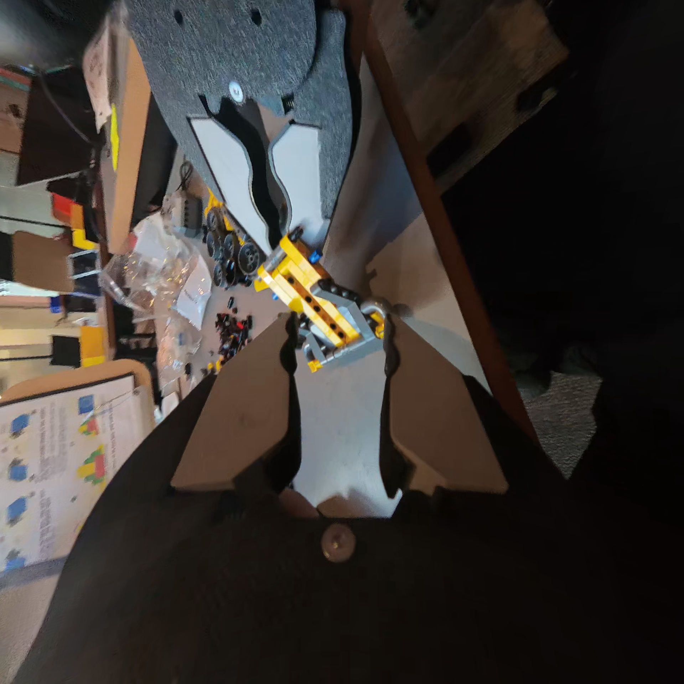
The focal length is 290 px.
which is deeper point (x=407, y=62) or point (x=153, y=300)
Point (x=407, y=62)
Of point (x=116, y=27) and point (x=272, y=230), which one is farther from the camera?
Point (x=116, y=27)
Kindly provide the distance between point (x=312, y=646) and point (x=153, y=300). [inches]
Approximately 22.3 inches
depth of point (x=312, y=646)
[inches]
Approximately 1.5 inches
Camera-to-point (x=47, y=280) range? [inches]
Approximately 60.7 inches
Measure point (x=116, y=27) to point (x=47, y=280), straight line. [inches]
Approximately 66.5 inches
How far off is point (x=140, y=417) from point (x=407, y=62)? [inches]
Approximately 48.9 inches
